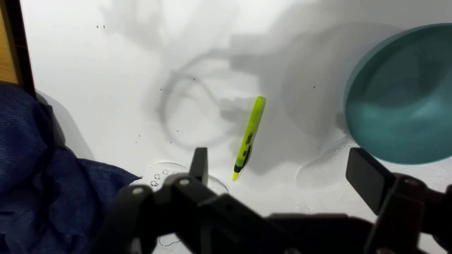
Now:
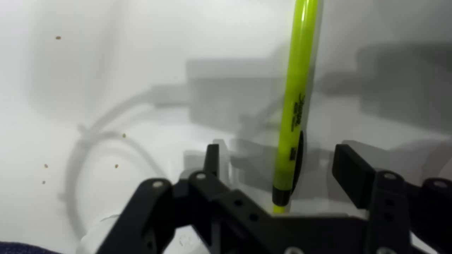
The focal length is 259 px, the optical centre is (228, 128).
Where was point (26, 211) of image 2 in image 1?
[123, 152]
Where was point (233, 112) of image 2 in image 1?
[222, 131]
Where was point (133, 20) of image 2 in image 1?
[190, 91]
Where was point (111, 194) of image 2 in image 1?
[164, 152]
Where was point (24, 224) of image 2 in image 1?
[120, 157]
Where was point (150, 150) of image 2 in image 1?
[185, 139]
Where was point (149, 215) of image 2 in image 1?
on the gripper
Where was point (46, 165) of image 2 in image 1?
[139, 135]
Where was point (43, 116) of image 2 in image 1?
[144, 116]
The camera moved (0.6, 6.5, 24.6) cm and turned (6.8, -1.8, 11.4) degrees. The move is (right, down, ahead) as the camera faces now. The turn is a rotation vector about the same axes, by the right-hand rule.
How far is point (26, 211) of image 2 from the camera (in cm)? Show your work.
Same point in image 1: (123, 152)
Lens distortion: small
Without the rotation = (123, 152) rotated by (-6.8, 1.8, -11.4) degrees = (140, 203)
Shift in x = 140 - 26 = 114 px
Pixels from centre = 140 - 228 = -88 px
Depth = (focal length * move right - pixels from centre * move ahead) / shift = (259 * 0.6 - (-88) * 24.6) / 114 = (155.4 - (-2164.8)) / 114 = 2320.2 / 114 = 20.4 cm
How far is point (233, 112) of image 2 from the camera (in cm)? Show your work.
Same point in image 1: (222, 131)
Lens distortion: small
Without the rotation = (222, 131) rotated by (-6.8, 1.8, -11.4) degrees = (234, 162)
Shift in y = 162 - 112 = 50 px
Pixels from centre = 162 - 128 = 34 px
Depth = (focal length * move down - pixels from centre * move ahead) / shift = (259 * 6.5 - 34 * 24.6) / 50 = (1683.5 - 836.4) / 50 = 847.1 / 50 = 16.9 cm
